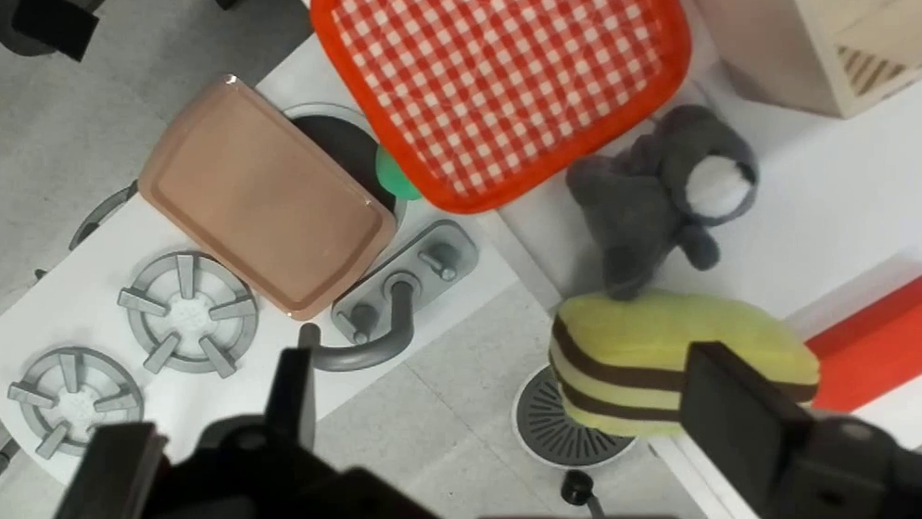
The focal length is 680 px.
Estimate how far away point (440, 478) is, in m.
1.291
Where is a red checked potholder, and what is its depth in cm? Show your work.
Location: (505, 61)
Endpoints: (349, 89), (675, 89)
Apparent span = 675 - 349 = 326 px
Actual span ≈ 11.3 cm
Distance = focal length × actual span / apparent span = 680 × 11.3 / 326 = 23.6 cm
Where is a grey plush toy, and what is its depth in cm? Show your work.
Location: (662, 191)
Endpoints: (646, 135), (697, 268)
Apparent span = √((697 - 646)² + (268 - 135)²) = 142 px
Actual span ≈ 4.9 cm
Distance = focal length × actual span / apparent span = 680 × 4.9 / 142 = 23.5 cm
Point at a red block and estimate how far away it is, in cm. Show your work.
Location: (909, 333)
Endpoints: (867, 307), (907, 381)
Apparent span = √((907 - 867)² + (381 - 307)²) = 84 px
Actual span ≈ 3.2 cm
Distance = focal length × actual span / apparent span = 680 × 3.2 / 84 = 25.9 cm
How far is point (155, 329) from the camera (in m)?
0.689
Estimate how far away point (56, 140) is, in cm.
108.9
